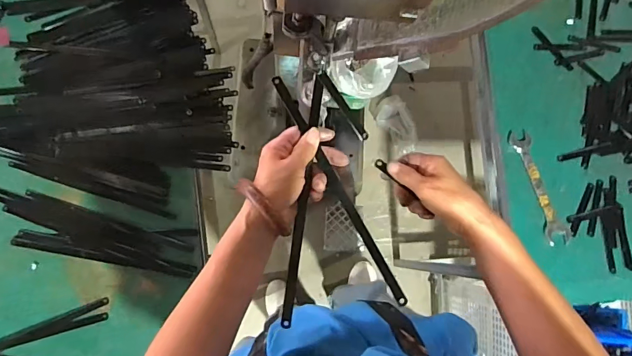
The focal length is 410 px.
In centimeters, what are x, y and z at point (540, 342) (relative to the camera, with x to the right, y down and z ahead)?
(23.2, 16.9, 42.3)

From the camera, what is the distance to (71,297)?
0.699 m

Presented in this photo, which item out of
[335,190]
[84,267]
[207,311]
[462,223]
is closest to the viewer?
[207,311]

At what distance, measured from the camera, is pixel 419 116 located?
5.378 feet

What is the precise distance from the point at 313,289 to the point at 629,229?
992 millimetres

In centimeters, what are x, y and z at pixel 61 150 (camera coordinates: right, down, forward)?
(-45.2, -4.9, 72.6)

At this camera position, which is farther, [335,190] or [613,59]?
[335,190]

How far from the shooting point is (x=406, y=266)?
1.517m

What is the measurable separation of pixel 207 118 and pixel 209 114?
10mm

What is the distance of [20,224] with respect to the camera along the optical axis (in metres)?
0.708

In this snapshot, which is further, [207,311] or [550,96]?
[550,96]

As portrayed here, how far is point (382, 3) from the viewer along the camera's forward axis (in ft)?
0.904

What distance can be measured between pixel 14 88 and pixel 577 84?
103.2cm

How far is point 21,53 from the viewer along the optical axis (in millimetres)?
762

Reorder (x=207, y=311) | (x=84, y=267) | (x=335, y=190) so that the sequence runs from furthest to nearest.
(x=335, y=190) > (x=84, y=267) > (x=207, y=311)

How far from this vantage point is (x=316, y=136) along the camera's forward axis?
470mm

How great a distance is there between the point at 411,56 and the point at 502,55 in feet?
1.604

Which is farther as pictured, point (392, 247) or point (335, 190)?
point (392, 247)

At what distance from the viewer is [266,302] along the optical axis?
1.416m

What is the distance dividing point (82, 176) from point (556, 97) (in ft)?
2.822

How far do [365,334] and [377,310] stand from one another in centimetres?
9.0

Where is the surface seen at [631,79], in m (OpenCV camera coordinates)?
(0.587, -0.182, 0.763)

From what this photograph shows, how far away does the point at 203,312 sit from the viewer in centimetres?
40.3
